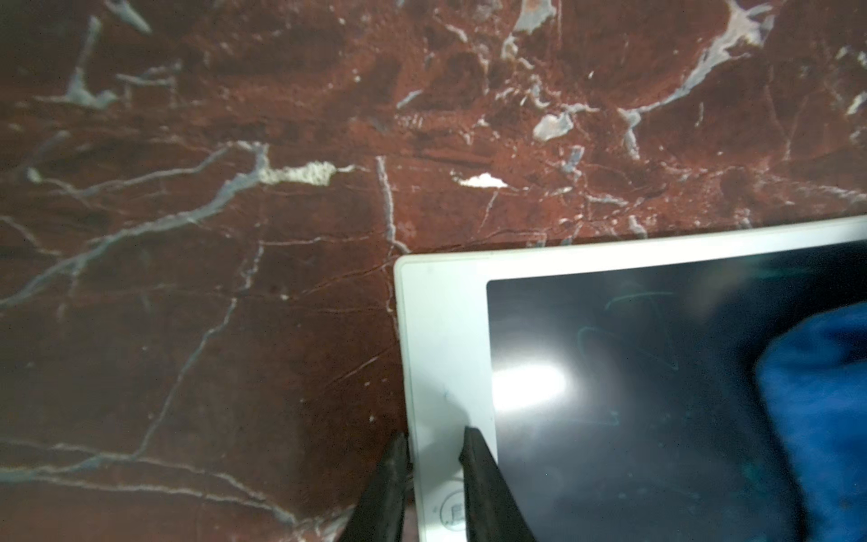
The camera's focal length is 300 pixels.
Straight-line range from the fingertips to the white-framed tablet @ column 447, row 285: 46 millimeters.
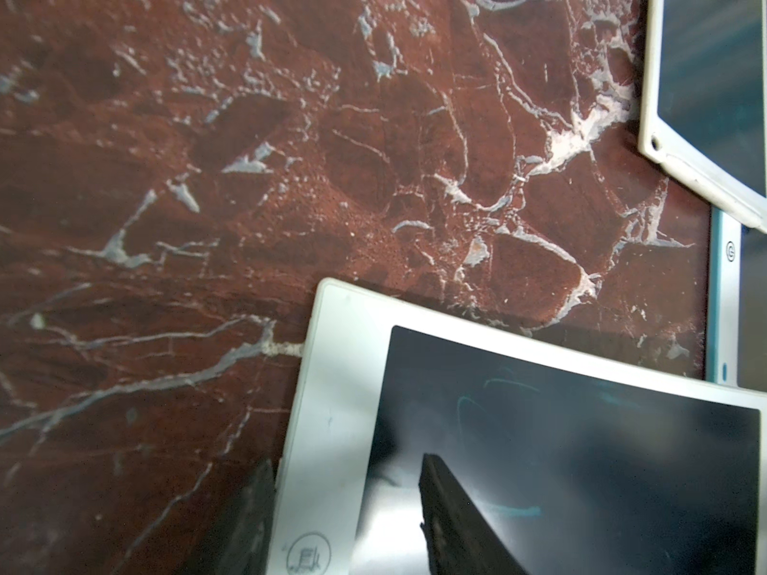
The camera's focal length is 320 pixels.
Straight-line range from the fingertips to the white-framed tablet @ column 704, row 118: 279 millimeters.
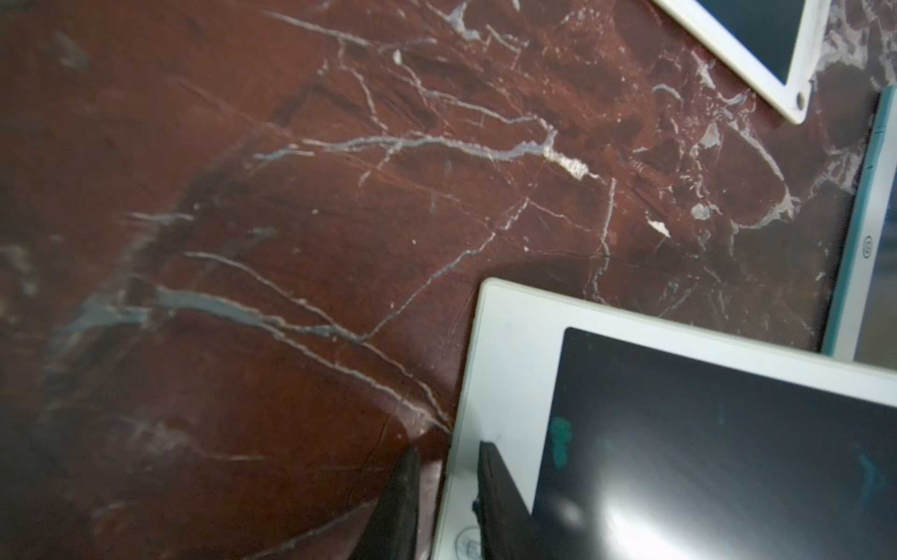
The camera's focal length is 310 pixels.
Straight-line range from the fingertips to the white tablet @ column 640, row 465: 57 millimeters.
